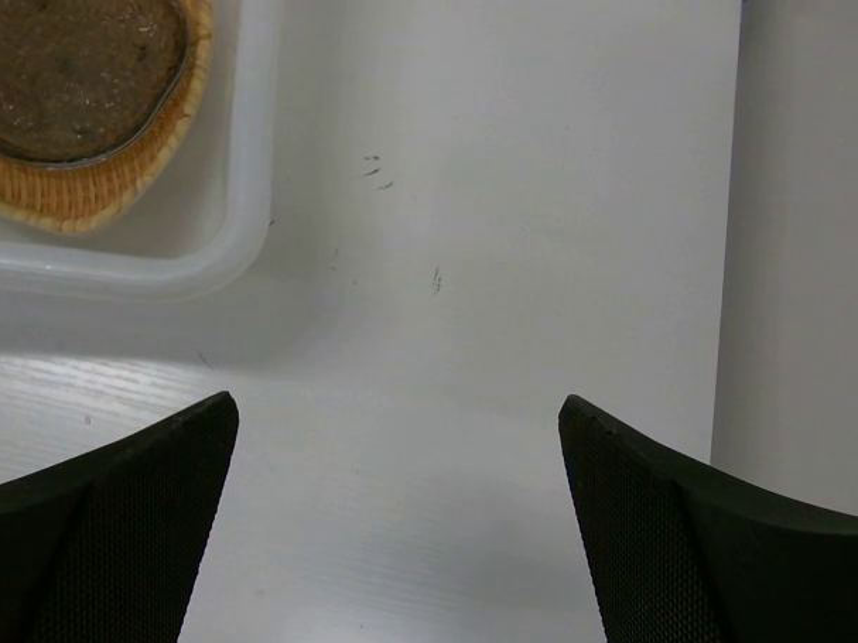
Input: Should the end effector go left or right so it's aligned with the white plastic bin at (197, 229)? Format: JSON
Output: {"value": "left"}
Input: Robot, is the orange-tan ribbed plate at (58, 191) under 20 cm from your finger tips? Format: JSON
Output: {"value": false}
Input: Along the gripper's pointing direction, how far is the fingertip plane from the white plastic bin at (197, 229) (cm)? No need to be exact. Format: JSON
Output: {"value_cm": 19}
